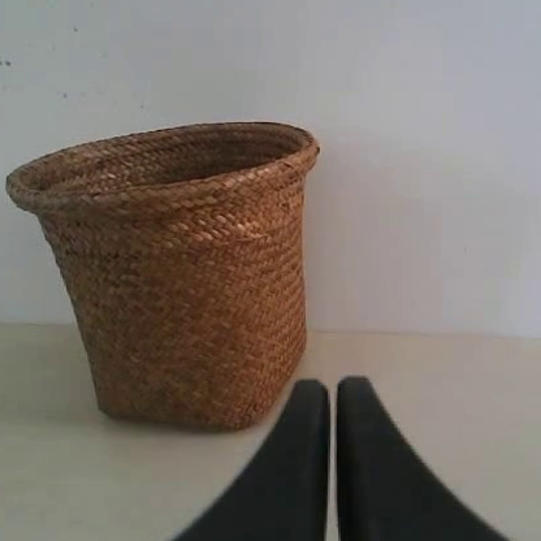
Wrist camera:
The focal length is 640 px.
Q: How far does the hand need to go straight ahead to be even with the basket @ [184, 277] (centimetres)? A rough figure will do.
A: 34 centimetres.
Q: Is it a move to the right to line the TCP up with the basket? Return a boolean.
A: False
